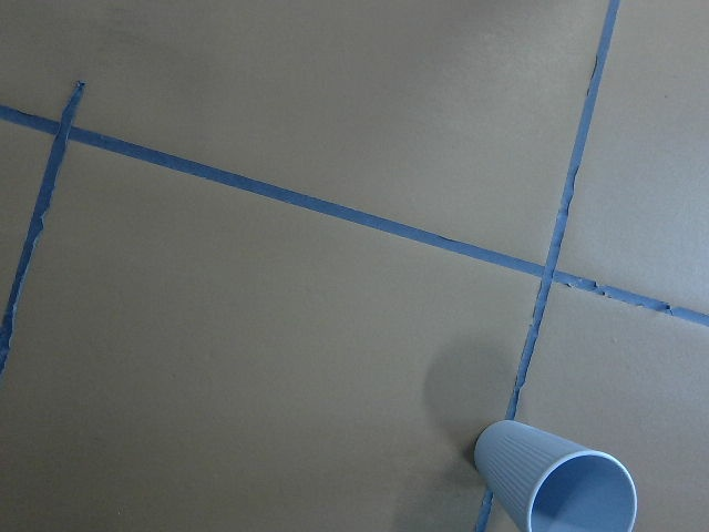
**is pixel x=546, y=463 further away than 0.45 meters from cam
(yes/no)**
no

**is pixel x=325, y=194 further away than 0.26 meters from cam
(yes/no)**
yes

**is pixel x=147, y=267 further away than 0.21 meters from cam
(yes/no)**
yes

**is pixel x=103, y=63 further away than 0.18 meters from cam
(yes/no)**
yes

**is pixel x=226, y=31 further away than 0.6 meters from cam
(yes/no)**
no

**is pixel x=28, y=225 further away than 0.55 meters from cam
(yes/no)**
no

